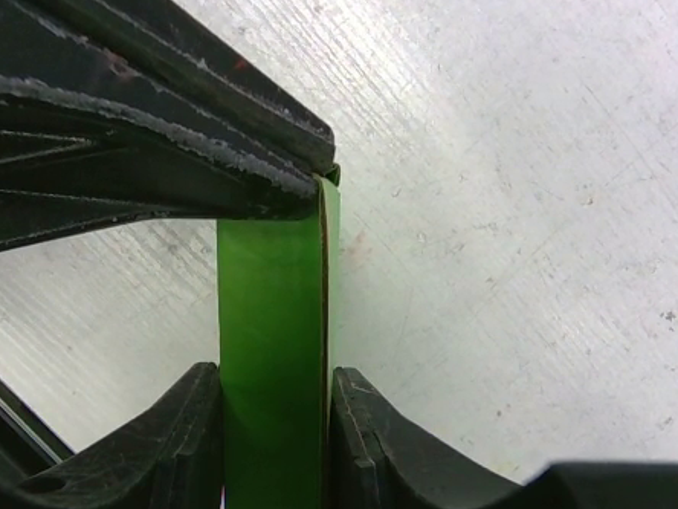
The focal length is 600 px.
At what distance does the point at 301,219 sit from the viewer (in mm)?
110

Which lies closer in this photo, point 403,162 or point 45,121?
point 45,121

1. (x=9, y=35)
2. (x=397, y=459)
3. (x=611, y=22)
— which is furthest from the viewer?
(x=611, y=22)

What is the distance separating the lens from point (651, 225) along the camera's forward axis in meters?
0.207

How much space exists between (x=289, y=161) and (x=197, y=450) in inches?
1.87

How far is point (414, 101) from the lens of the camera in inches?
7.68

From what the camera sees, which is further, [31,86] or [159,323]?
[159,323]

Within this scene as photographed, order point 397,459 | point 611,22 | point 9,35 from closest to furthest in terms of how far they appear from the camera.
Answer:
1. point 9,35
2. point 397,459
3. point 611,22

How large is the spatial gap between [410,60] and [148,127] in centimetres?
13.6

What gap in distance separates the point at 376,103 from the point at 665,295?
11.7 centimetres

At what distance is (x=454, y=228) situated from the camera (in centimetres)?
20.3

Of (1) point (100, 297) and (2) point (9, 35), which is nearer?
(2) point (9, 35)

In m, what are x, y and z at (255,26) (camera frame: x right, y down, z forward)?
(-0.026, -0.071, 0.188)

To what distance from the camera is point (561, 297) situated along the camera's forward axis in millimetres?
209

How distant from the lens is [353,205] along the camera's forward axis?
0.199m

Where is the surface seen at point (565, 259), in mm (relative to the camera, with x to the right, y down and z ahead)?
(75, 2, 207)

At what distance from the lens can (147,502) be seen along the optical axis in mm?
73

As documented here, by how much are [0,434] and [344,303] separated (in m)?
0.134

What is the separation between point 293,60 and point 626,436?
0.567ft

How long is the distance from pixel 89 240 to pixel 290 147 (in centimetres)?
12.7

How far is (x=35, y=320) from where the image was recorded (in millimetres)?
198

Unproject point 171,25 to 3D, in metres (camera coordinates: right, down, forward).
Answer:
(-0.022, -0.030, 0.077)

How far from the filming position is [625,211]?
206 millimetres
